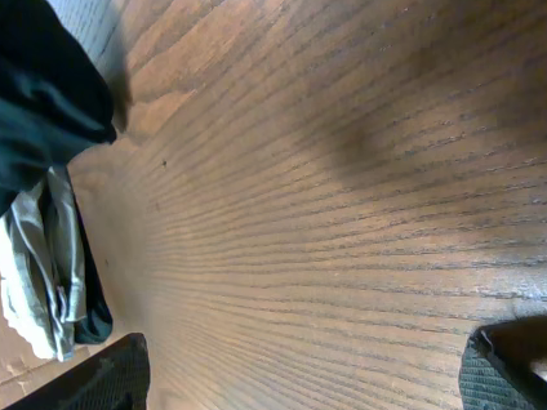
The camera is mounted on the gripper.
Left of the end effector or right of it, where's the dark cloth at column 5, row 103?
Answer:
left
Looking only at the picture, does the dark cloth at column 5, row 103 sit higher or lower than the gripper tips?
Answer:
higher
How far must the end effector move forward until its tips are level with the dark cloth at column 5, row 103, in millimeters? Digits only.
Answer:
132
